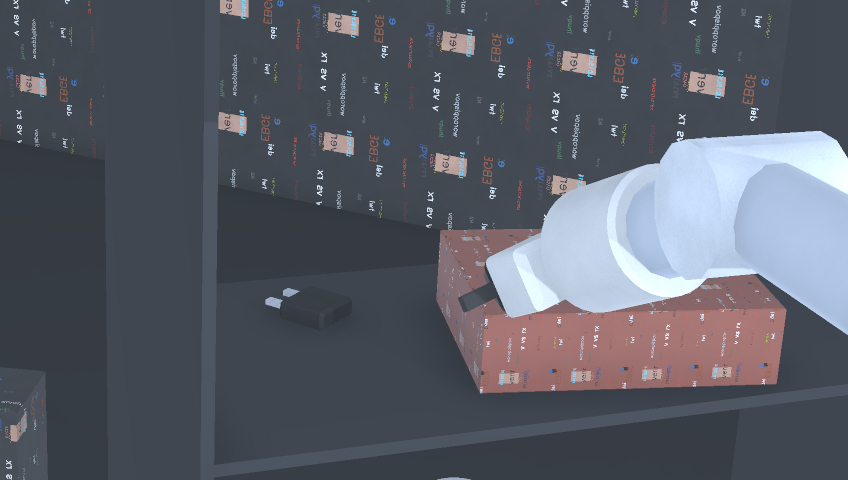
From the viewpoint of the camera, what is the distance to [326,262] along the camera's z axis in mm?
3966

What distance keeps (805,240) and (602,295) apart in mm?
196

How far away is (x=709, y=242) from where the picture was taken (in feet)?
2.683

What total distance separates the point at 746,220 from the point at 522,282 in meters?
0.183

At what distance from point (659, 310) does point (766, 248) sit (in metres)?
0.460

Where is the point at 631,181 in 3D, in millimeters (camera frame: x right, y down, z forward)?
(103, -29, 904)

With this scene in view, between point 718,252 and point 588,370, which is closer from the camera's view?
point 718,252

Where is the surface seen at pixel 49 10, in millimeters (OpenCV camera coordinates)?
(-917, -562, 4455)

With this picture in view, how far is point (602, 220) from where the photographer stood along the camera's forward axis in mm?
901

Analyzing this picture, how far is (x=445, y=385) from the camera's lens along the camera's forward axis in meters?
1.240

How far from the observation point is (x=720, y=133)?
12.604ft

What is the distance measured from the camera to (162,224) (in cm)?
115.7

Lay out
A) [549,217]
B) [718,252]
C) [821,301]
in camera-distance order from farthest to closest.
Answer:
1. [549,217]
2. [718,252]
3. [821,301]

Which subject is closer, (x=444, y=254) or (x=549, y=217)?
(x=549, y=217)

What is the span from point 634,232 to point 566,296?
0.244 feet

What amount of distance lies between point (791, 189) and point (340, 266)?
3.183m

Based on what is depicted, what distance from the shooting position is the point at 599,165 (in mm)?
3979

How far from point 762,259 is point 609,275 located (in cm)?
13.5

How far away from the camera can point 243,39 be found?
4.253 metres

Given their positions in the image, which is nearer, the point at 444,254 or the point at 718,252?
the point at 718,252

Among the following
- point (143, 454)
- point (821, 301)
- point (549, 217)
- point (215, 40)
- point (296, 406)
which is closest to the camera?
point (821, 301)

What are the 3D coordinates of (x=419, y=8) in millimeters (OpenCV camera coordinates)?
(-10, -514, 4041)

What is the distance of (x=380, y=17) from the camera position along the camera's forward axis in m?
4.088
